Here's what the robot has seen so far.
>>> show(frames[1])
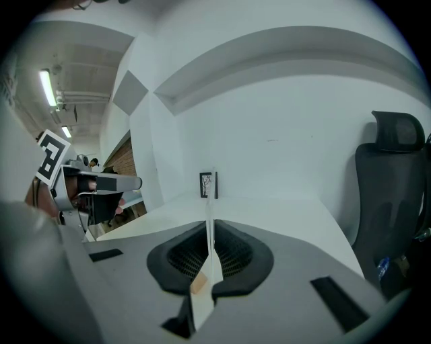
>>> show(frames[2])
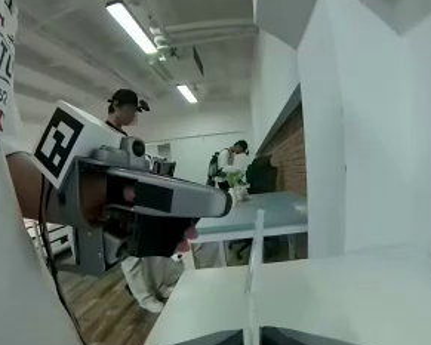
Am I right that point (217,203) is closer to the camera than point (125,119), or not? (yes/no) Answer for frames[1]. Yes
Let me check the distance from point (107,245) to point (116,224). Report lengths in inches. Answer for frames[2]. About 1.0 inches
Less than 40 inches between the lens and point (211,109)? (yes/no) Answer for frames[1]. Yes
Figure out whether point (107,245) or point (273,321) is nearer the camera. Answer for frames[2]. Point (107,245)
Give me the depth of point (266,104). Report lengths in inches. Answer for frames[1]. About 14.5 inches
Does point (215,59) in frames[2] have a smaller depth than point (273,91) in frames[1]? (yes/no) No
